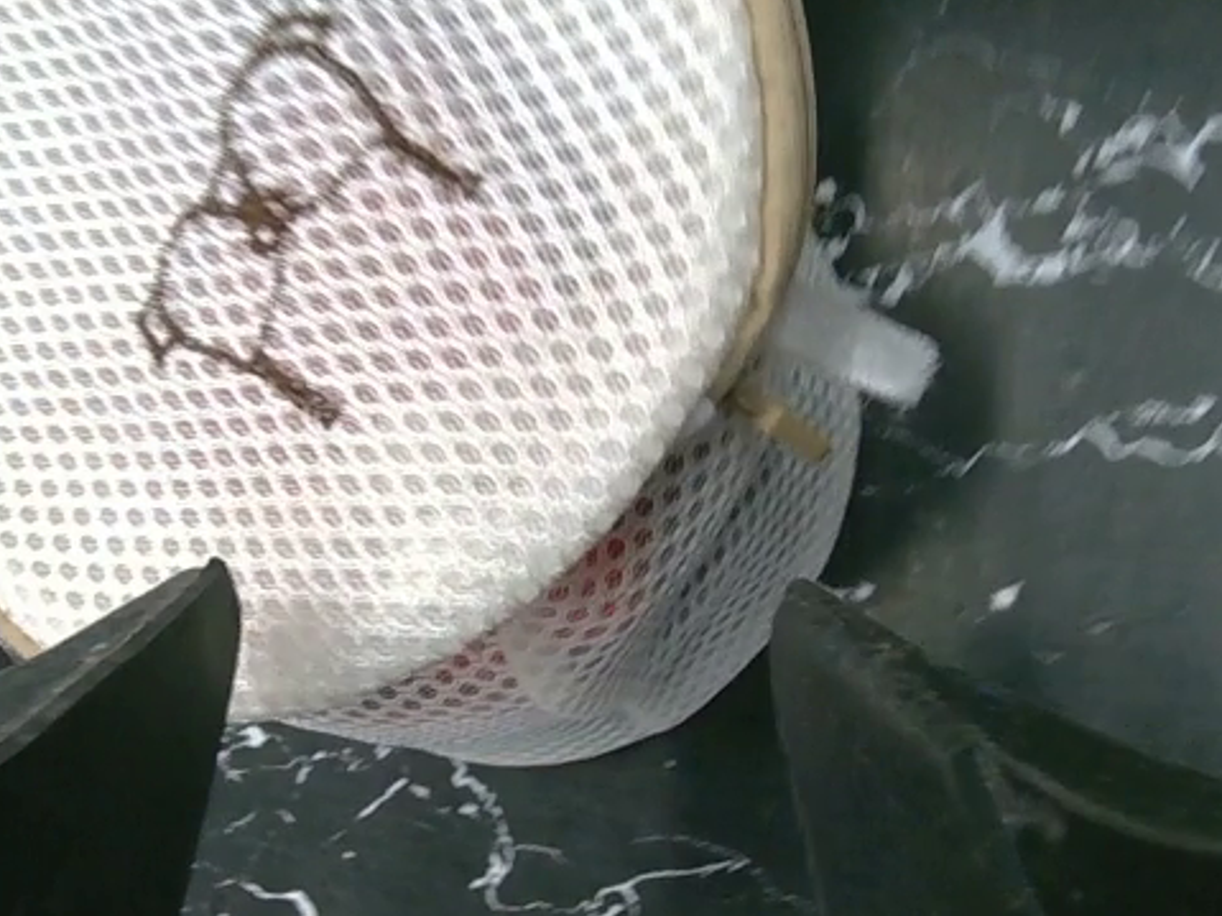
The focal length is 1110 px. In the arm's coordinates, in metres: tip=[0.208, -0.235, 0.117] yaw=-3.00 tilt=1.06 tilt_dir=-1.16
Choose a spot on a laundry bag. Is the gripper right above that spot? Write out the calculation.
Laundry bag: pixel (332, 297)
Where the gripper would land: (508, 611)
Offset right in the picture ≈ -0.024 m
Offset up in the picture ≈ 0.045 m
Picture right, in the arm's axes = (cos(yaw), sin(yaw)) = (cos(-3.00), sin(-3.00)) = (-0.990, -0.141)
Picture up, in the arm's axes = (-sin(yaw), cos(yaw)) = (0.141, -0.990)
Move = offset right × picture right + offset up × picture up = -0.024 × (-0.990, -0.141) + 0.045 × (0.141, -0.990) = (0.030, -0.041) m
Target = tip + move = (0.208, -0.235) + (0.030, -0.041) = (0.238, -0.276) m
Length of the move = √(0.030² + (-0.041)²) = 0.051 m
Lined up (within 0.02 m)? 0.051 ≥ 0.02, so no
